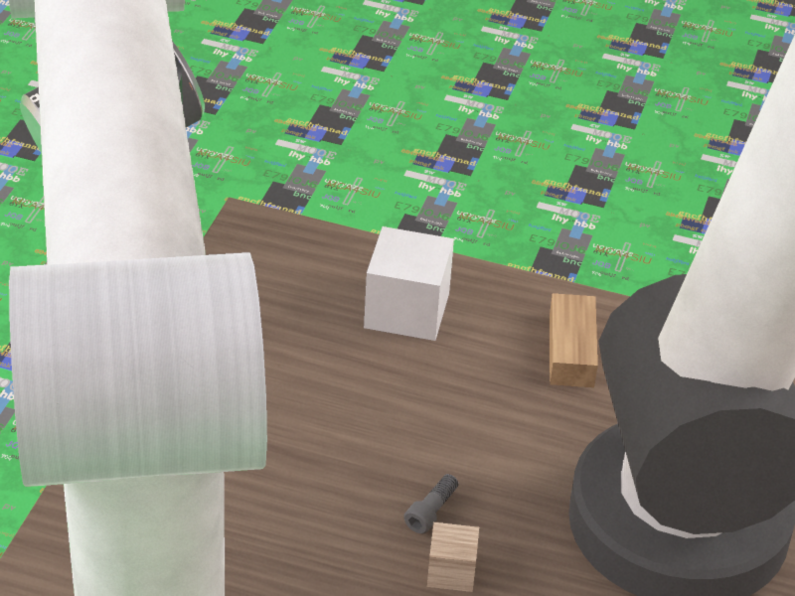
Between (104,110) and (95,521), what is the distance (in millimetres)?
201

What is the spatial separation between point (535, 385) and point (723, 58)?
1952mm

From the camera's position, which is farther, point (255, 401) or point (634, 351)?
point (634, 351)

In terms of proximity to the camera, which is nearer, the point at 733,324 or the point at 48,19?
the point at 48,19

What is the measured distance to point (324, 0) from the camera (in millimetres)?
3295

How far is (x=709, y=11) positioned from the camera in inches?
130.97

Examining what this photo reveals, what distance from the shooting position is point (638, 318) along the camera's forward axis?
1211mm

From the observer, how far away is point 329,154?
2988 millimetres

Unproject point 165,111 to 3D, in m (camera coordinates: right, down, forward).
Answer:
(-0.112, -0.090, 0.963)

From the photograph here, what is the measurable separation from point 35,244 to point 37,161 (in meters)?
0.191

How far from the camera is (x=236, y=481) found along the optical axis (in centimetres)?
129.8

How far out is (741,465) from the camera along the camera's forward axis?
3.827ft

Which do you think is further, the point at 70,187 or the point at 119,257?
the point at 70,187

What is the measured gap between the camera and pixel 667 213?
2922 mm

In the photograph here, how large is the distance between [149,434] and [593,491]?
510 millimetres

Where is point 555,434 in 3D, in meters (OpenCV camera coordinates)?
(0.106, 0.092, 1.343)

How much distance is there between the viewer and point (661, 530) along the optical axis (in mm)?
1236
